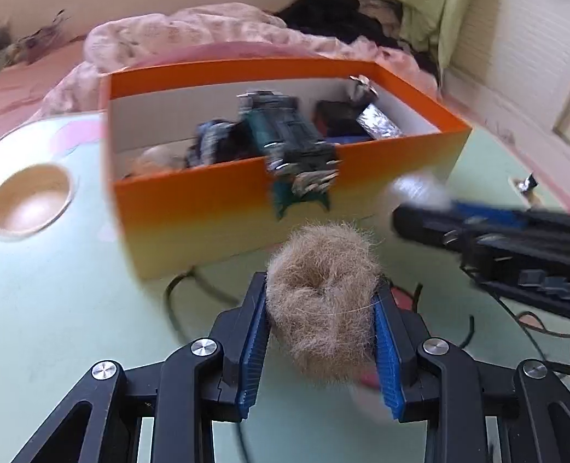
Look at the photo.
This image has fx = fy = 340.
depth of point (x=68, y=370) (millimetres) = 129
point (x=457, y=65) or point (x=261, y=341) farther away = point (x=457, y=65)
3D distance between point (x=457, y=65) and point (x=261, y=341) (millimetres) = 1260
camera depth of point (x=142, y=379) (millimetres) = 75
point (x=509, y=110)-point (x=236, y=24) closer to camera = point (x=236, y=24)
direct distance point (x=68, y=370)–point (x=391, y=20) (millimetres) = 1387
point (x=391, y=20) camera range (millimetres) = 1071
